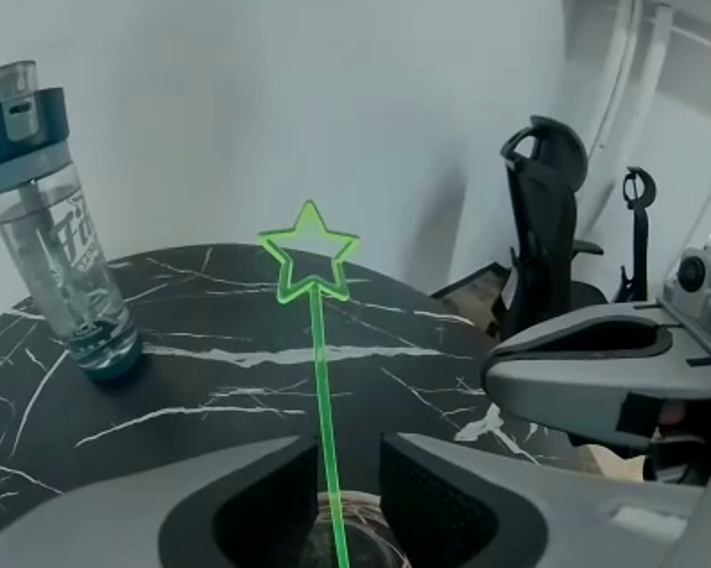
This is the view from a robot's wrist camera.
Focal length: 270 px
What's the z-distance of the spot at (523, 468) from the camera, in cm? 5.9 centimeters
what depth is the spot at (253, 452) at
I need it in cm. 8.1 centimeters
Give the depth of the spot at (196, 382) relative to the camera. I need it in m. 0.219 meters
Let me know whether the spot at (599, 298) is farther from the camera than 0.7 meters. Yes
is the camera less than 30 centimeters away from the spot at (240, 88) No
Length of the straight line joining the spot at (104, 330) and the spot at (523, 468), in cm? 28.6 centimeters
